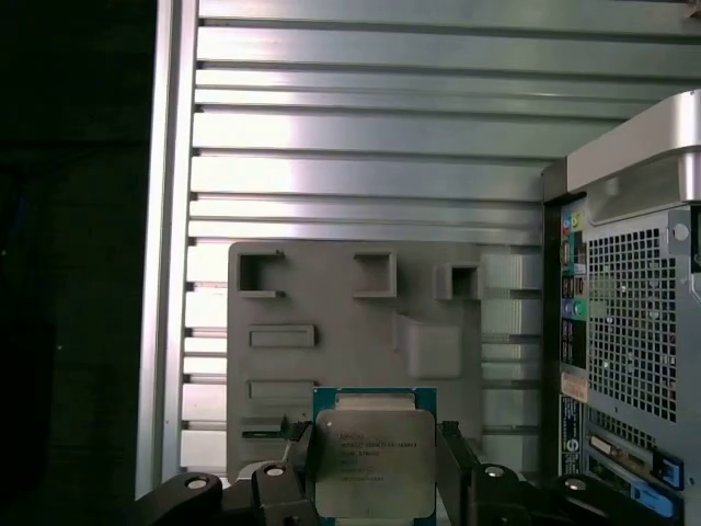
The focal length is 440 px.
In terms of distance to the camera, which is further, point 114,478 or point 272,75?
point 114,478

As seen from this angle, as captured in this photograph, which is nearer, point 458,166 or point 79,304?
point 458,166

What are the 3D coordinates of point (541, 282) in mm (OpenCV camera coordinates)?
(170, 12, 383)

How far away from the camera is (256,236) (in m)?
0.381

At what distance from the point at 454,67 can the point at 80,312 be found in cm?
119.5

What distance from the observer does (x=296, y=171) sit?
38.4 cm

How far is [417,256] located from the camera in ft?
1.236

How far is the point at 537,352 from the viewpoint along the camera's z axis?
0.380m

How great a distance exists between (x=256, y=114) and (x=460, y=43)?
0.195 metres

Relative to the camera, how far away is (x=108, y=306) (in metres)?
1.188

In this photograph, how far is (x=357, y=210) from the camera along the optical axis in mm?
384

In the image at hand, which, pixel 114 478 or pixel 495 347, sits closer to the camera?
pixel 495 347

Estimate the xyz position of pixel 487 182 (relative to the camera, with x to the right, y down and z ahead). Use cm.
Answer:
(12.4, -7.7, 38.6)

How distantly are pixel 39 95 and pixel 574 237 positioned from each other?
1423 mm

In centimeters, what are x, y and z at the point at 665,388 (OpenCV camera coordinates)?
(18.2, 6.9, 24.7)

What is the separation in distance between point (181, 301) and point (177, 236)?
58mm

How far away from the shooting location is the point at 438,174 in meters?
0.386

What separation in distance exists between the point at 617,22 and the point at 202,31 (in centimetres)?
38.0

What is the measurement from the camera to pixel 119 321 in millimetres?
1186

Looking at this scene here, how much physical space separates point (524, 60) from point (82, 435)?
135.1 cm

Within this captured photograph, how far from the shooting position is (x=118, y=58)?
1.200m
